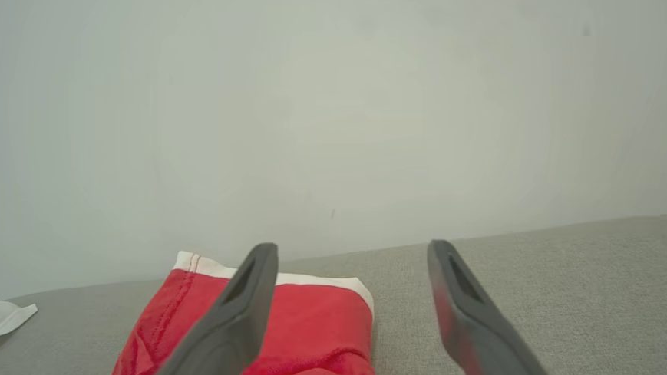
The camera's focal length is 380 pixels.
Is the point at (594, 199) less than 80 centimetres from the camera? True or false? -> true
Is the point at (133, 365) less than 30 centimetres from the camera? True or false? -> true
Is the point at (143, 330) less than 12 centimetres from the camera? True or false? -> false
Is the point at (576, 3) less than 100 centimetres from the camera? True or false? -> true
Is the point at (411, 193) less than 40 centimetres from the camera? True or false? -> false
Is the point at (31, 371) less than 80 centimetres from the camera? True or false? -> true
